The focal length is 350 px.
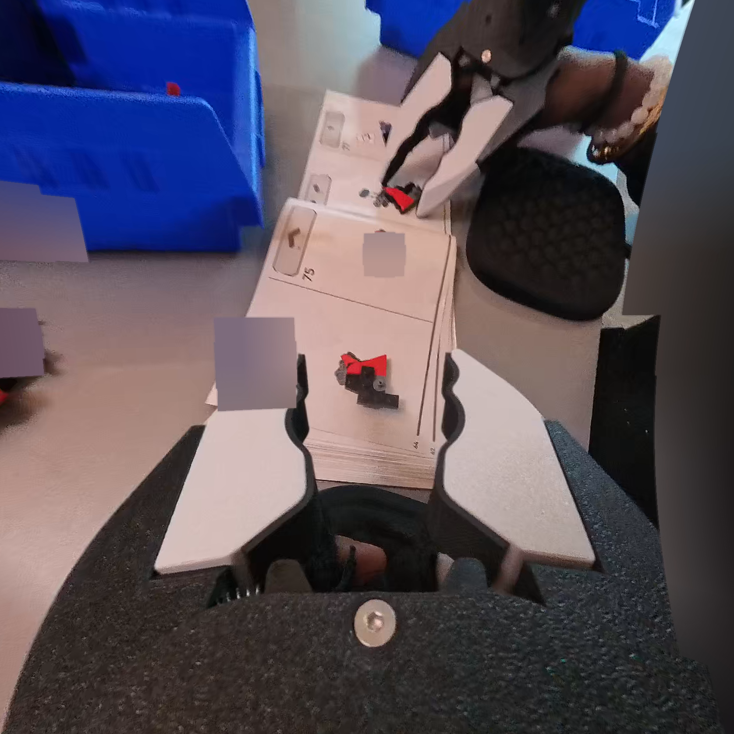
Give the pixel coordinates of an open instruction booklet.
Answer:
[365,285]

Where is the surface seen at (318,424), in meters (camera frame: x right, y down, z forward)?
(-0.027, 0.033, 0.202)

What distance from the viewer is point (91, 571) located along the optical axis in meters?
0.061

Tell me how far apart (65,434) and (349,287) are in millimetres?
179

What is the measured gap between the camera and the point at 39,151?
0.570 ft

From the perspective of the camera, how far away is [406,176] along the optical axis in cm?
31.7

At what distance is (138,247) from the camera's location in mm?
240

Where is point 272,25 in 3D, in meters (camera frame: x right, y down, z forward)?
(-0.105, -0.385, 0.414)

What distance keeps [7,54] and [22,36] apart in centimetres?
2.9

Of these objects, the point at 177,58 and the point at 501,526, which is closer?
the point at 501,526

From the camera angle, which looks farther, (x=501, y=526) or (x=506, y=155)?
(x=506, y=155)

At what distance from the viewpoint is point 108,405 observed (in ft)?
0.637

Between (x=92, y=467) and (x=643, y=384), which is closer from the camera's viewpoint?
(x=92, y=467)

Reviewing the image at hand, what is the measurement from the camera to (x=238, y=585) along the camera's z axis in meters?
0.064

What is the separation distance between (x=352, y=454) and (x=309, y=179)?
0.769ft

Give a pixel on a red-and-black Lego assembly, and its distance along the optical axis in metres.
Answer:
(367, 378), 0.208 metres

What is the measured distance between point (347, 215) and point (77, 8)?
25.2 centimetres

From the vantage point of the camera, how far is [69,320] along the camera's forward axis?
0.215 m

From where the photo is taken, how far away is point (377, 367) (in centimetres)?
21.6
